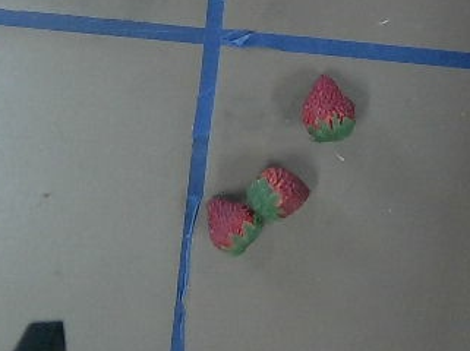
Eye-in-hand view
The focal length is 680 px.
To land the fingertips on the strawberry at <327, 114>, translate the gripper 5 cm to the right, 2 cm up and 23 cm forward.
